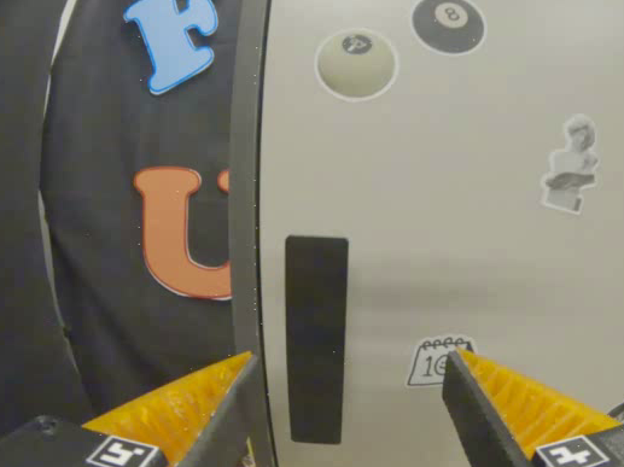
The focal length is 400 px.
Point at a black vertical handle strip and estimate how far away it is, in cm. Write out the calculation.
Position in the image: (315, 339)
Endpoints: (286, 340), (345, 340)
Span in pixels = 345 - 286 = 59 px
Physical span ≈ 3.4 cm
Distance from the camera = focal length × physical span / span in pixels = 400 × 3.4 / 59 = 23.1 cm
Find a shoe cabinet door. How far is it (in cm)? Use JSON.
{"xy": [490, 223], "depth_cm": 20.7}
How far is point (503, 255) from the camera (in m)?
0.209
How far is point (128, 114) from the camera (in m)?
0.876
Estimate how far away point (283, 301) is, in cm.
21.2
